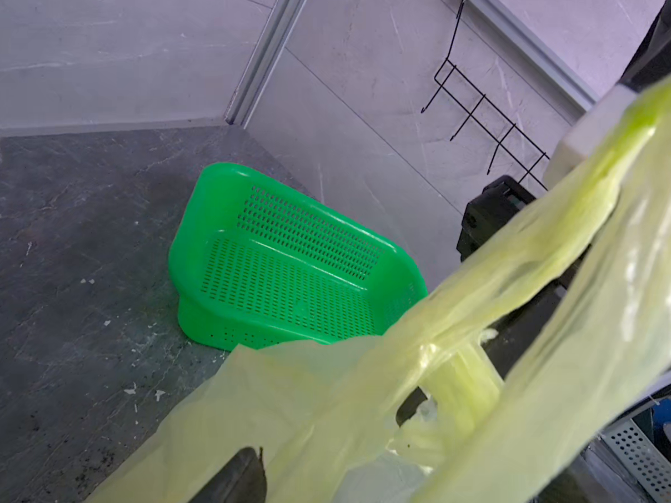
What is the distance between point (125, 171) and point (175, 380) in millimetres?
313

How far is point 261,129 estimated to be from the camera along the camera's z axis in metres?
0.890

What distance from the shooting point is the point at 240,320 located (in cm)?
39.1

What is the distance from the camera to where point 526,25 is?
59.2 cm

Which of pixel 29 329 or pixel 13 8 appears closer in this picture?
pixel 29 329

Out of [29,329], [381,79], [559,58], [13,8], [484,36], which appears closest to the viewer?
[29,329]

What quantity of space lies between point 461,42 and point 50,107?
634mm

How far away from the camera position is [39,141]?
0.546 meters

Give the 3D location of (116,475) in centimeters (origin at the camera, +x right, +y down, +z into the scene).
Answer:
(-17.4, 17.3, 33.9)

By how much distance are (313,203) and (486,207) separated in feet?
1.541

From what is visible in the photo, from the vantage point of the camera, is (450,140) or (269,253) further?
(450,140)

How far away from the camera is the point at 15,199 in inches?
18.61

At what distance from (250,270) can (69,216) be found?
209 mm

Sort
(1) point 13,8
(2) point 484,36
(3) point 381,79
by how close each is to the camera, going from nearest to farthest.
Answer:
(1) point 13,8 < (2) point 484,36 < (3) point 381,79

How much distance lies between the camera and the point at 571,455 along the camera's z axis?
0.222ft

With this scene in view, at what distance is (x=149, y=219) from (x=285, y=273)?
7.58 inches

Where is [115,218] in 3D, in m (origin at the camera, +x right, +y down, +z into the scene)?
(-0.267, -0.038, 0.524)

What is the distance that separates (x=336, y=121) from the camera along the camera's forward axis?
805 mm

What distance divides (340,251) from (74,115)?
0.421 metres

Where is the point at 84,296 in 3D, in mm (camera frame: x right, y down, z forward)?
(-251, 44, 435)

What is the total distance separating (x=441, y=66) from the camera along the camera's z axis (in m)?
0.681

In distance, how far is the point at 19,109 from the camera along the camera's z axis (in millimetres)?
550

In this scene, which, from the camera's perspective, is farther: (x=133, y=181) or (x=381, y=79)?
(x=381, y=79)
